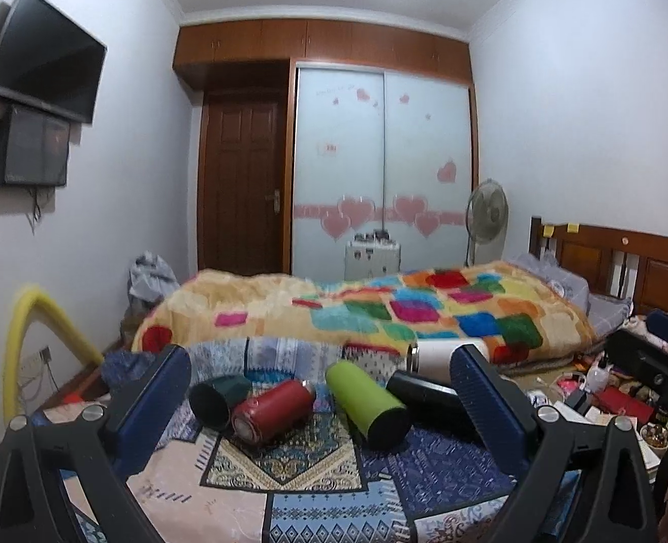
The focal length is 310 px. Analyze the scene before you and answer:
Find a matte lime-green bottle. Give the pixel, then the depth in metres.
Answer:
[367, 403], 0.372 metres

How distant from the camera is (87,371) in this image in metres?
1.14

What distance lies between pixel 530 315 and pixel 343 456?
0.91m

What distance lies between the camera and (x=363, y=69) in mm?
2072

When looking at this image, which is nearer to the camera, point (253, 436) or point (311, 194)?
point (253, 436)

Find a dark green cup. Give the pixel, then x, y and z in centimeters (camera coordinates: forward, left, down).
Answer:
[215, 399], at (36.7, 15.4, 17.0)

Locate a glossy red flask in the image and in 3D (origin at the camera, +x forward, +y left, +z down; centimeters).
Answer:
(273, 409), at (36.6, 7.6, 17.6)

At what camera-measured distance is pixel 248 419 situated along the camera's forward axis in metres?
0.33

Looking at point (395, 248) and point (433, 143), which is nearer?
point (395, 248)

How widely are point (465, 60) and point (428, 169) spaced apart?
3.705ft

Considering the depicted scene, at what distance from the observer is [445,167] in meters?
2.29

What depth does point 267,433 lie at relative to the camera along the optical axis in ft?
1.12

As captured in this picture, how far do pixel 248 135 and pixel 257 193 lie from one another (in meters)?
0.57

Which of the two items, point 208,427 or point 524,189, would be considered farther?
point 524,189

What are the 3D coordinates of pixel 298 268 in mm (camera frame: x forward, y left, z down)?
(2358, 268, -21)

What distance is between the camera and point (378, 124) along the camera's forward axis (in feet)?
7.20

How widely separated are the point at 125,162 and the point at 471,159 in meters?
2.55

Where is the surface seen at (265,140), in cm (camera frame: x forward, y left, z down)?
(269.3, 63.6, -122.6)

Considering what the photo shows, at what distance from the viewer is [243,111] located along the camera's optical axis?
8.601ft

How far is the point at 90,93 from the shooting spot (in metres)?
0.93
